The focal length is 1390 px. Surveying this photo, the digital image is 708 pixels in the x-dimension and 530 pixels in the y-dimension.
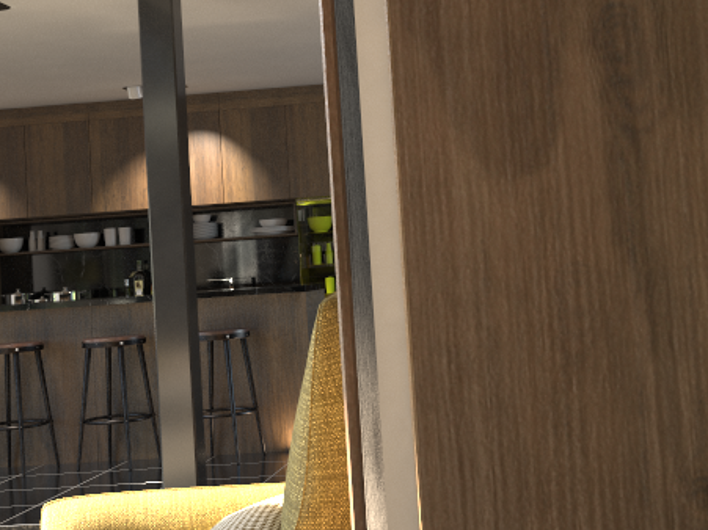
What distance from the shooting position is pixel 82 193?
12.1 metres

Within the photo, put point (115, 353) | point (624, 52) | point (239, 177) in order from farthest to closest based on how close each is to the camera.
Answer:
point (239, 177) → point (115, 353) → point (624, 52)

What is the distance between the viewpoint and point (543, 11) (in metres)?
1.23

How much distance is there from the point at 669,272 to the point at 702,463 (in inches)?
6.6

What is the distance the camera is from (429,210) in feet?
4.09

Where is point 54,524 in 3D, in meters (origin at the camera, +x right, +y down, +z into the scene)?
(-0.65, 0.56, 3.11)

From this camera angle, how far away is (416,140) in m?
1.25

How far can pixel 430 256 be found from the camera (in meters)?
1.25

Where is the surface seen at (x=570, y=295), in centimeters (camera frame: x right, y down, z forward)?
(19, 3, 123)

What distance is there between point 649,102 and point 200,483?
19.7 feet

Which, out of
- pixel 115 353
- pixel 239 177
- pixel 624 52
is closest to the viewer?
pixel 624 52

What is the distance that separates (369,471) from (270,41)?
8223 mm

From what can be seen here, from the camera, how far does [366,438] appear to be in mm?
1406

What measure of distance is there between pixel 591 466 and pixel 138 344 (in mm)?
7671

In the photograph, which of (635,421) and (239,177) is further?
(239,177)

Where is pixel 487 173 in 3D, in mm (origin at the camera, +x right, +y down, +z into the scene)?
(120, -82, 1240)

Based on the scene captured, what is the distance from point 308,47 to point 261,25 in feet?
3.40

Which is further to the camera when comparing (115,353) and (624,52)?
(115,353)

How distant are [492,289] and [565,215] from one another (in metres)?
0.09

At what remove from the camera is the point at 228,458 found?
28.9ft

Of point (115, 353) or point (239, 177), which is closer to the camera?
point (115, 353)

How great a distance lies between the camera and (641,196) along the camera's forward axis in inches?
48.0

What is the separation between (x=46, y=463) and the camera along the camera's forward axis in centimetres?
917
